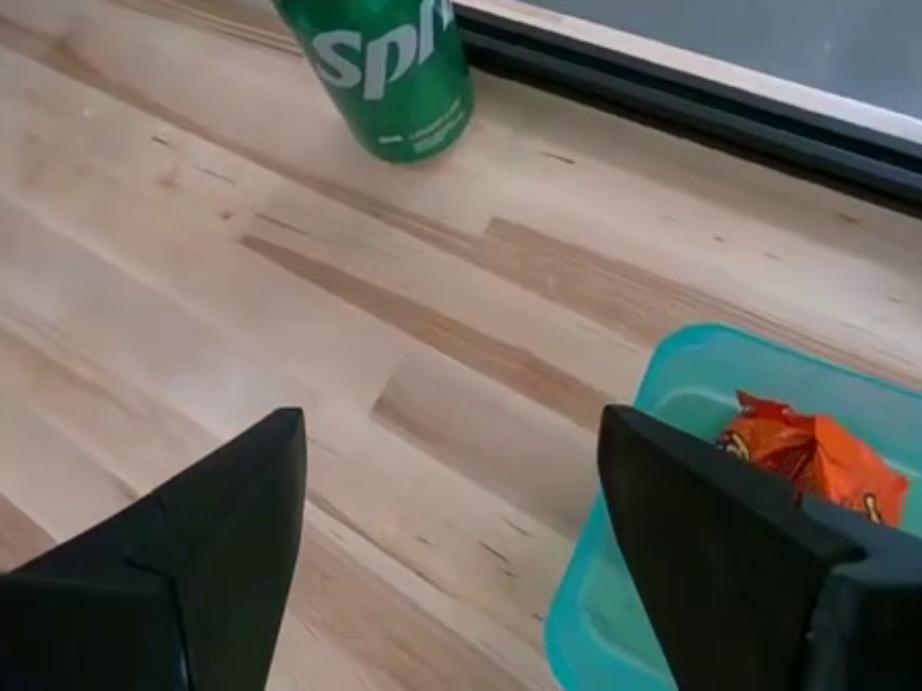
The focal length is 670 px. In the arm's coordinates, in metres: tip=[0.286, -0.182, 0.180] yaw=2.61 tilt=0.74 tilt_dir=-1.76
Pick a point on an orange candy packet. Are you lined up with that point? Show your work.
Orange candy packet: pixel (795, 444)
Spot straight below the gripper: (559, 504)
Error right in the picture ≈ 0.085 m
Error up in the picture ≈ 0.017 m
Picture right, in the arm's axes = (cos(yaw), sin(yaw)) = (cos(2.61), sin(2.61)) = (-0.862, 0.507)
Picture up, in the arm's axes = (-sin(yaw), cos(yaw)) = (-0.507, -0.862)
Move = error right · picture right + error up · picture up = 0.085 · (-0.862, 0.507) + 0.017 · (-0.507, -0.862) = (-0.082, 0.028) m
New position = tip + move = (0.286, -0.182) + (-0.082, 0.028) = (0.204, -0.154) m
Length of the move = √((-0.082)² + 0.028²) = 0.087 m
Lined up (within 0.02 m)? 0.087 ≥ 0.02, so no
